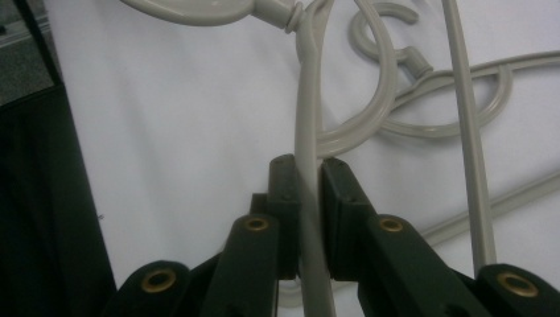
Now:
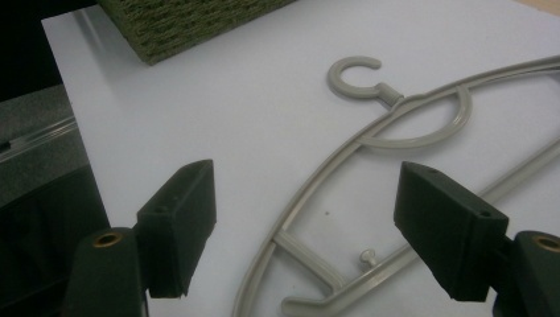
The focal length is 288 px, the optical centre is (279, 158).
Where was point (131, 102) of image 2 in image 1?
[118, 22]
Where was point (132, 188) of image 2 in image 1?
[113, 130]
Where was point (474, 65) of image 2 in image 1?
[531, 38]
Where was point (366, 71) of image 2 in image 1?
[398, 26]
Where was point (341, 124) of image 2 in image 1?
[353, 92]
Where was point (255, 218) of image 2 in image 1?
[239, 187]
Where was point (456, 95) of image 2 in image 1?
[495, 77]
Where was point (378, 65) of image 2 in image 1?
[414, 20]
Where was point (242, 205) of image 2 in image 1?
[227, 170]
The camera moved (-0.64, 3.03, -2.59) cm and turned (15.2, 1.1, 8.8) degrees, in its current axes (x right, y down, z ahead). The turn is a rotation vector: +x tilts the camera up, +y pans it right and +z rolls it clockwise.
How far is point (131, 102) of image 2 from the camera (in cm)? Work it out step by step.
Same point in image 1: (118, 22)
Lens distortion: small
With the camera's turn undone = (118, 22) rotated by (-15.2, -1.1, -8.8) degrees = (110, 130)
Parallax in y = 130 − 102 = 28 px
Pixels from centre = 130 − 158 = -28 px
Depth = (focal length × move down − pixels from centre × move ahead) ÷ parallax = (288 × 3.03 − (-28) × (-2.59)) ÷ 28 = (872.64 − 72.52) ÷ 28 = 800.12 ÷ 28 = 28.6 cm
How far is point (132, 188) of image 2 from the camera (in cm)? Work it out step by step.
Same point in image 1: (113, 130)
Lens distortion: small
With the camera's turn undone = (113, 130) rotated by (-15.2, -1.1, -8.8) degrees = (105, 234)
Parallax in y = 234 − 188 = 46 px
Pixels from centre = 234 − 158 = 76 px
Depth = (focal length × move down − pixels from centre × move ahead) ÷ parallax = (288 × 3.03 − 76 × (-2.59)) ÷ 46 = (872.64 − (-196.84)) ÷ 46 = 1069.48 ÷ 46 = 23.2 cm
